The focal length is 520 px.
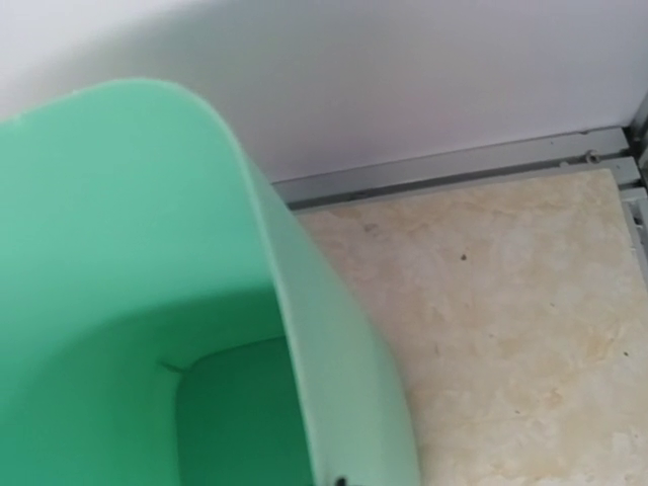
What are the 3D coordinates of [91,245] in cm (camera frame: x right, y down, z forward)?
(-10.1, 0.1, 21.8)

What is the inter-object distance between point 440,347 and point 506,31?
21.9cm

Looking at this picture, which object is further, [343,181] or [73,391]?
[343,181]

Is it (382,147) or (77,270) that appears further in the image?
(382,147)

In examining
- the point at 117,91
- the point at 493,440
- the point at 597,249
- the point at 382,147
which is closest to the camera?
the point at 117,91

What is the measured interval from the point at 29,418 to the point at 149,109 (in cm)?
19.9

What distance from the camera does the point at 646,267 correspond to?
0.360 meters

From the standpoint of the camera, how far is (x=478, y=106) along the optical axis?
372 millimetres

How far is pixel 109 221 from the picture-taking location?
0.205 metres

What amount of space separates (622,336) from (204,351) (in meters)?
0.302

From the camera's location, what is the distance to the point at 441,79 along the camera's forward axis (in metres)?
0.341

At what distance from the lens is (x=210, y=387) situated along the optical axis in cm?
36.1

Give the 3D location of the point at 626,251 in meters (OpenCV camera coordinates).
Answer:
(0.233, 0.006, 0.358)

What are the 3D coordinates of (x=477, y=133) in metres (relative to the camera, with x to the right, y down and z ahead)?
(0.129, -0.090, 0.406)

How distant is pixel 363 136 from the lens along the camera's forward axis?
39.6 centimetres

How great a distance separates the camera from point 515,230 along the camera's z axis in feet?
1.252

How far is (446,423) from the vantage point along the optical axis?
1.121 ft

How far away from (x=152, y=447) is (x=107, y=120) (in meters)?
0.261

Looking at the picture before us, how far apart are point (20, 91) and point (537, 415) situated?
0.411 metres

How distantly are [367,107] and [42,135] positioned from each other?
0.823 ft

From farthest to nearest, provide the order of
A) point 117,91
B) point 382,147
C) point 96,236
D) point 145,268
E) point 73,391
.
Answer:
1. point 382,147
2. point 73,391
3. point 145,268
4. point 96,236
5. point 117,91

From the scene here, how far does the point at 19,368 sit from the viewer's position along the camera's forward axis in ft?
0.815

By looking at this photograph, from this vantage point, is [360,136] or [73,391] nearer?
[73,391]
